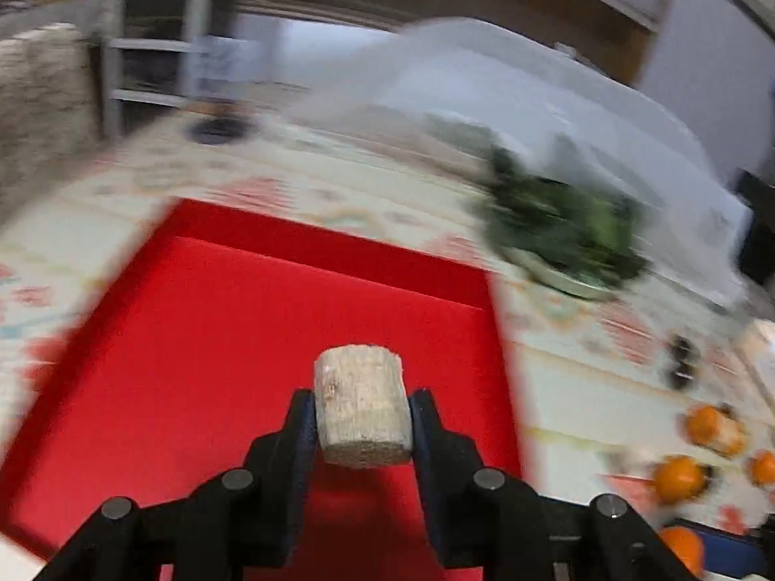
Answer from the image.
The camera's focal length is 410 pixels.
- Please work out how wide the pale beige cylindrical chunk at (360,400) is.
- About 26mm
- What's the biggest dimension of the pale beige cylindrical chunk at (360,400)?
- About 37mm
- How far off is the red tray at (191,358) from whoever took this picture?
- About 207mm
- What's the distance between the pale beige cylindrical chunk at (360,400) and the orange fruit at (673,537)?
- About 152mm
